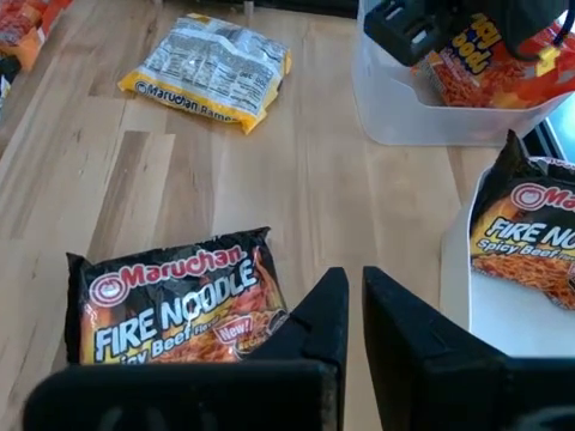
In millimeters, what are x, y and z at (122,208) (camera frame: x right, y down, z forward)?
(-131, -5, 323)

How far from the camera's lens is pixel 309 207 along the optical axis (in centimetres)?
33.8

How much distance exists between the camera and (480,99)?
1.179ft

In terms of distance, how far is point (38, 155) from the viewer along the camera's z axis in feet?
1.127

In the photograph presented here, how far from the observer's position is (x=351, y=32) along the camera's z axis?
478 millimetres

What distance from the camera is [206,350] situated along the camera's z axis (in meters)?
0.240

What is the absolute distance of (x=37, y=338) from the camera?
0.268 meters

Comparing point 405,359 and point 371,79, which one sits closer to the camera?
point 405,359

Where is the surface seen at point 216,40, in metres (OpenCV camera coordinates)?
(-0.067, -0.166, 0.374)

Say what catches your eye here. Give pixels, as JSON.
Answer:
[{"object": "clear tub", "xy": [454, 127]}]

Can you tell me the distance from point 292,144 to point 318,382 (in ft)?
1.145

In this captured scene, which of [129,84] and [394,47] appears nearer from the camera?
[394,47]

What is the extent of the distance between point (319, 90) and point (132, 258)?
25.9 centimetres

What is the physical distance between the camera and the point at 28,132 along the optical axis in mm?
355

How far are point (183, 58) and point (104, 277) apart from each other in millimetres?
222

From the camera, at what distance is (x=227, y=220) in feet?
1.066

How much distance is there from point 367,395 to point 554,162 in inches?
7.78

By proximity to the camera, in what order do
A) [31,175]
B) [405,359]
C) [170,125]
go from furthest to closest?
[170,125] > [31,175] > [405,359]
